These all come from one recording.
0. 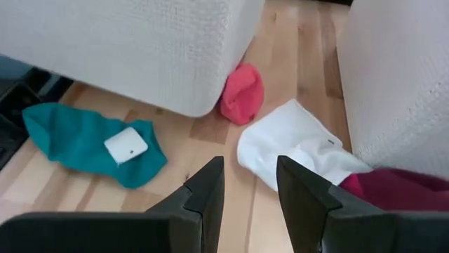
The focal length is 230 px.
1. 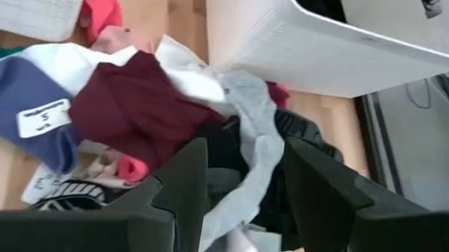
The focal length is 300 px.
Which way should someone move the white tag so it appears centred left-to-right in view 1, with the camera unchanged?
right

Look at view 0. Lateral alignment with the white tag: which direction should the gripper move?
left

